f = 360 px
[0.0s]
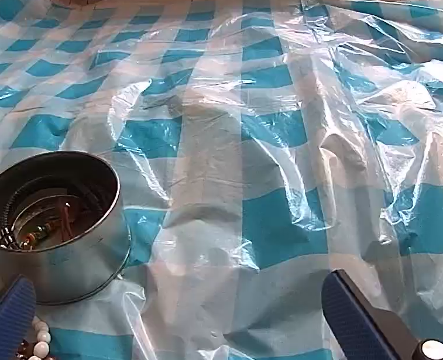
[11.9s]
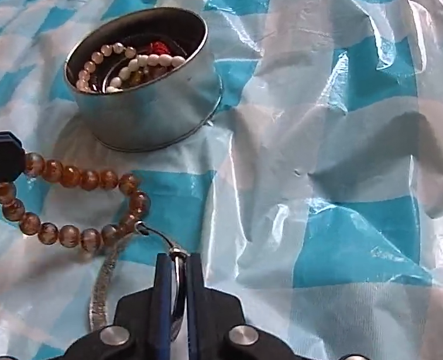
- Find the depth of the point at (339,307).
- 12.0 centimeters.
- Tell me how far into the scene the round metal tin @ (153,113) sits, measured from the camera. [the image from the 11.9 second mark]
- 19.7 centimeters.
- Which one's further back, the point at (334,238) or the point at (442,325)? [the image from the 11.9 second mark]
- The point at (334,238).
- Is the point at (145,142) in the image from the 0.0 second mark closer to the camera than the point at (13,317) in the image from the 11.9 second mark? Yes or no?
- No.
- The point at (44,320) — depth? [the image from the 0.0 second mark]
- 17.9 centimeters.
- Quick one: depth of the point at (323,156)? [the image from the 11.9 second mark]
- 18.3 centimeters.
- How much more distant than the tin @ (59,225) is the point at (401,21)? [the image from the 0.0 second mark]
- 32.7 centimeters.
